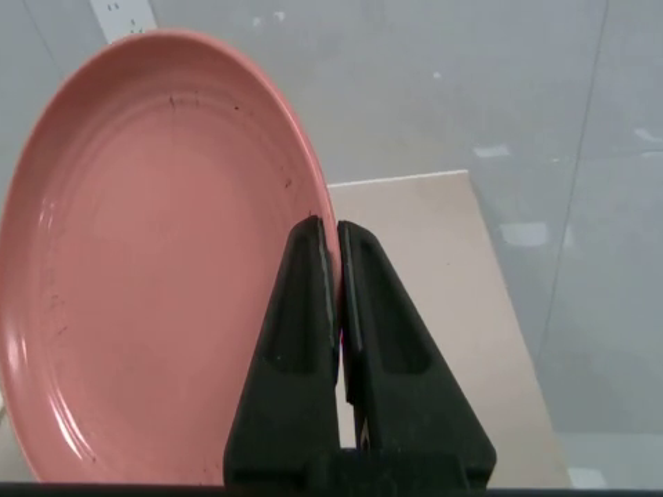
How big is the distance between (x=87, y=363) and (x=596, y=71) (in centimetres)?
64.4

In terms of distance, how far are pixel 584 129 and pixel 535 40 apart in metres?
0.146

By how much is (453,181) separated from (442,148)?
5.1 cm

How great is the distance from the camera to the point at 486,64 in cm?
58.2

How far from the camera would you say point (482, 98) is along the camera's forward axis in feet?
2.001

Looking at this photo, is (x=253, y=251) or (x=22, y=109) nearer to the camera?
(x=253, y=251)

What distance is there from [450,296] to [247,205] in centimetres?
36.4

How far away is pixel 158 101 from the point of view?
7.39 inches

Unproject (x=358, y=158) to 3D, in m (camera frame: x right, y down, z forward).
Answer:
(0.038, -0.135, 0.676)

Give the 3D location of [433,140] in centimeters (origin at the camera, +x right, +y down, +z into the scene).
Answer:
(14.3, -15.5, 65.2)

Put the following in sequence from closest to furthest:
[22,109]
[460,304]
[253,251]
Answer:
[253,251]
[460,304]
[22,109]

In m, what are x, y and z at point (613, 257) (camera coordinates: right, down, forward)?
(0.453, 0.014, 0.753)

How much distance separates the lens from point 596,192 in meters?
0.686

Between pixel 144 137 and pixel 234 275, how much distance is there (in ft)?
0.256

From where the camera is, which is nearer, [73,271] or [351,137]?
[73,271]

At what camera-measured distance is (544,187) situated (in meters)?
0.685

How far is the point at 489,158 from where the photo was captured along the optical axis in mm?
663

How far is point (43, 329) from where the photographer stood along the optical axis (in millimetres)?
221

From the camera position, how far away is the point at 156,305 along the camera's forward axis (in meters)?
0.195

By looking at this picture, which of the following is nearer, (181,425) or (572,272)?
(181,425)

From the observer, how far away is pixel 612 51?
1.852 ft

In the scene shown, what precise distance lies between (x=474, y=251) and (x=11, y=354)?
0.469 meters

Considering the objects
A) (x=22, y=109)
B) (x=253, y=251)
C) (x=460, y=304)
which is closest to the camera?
(x=253, y=251)
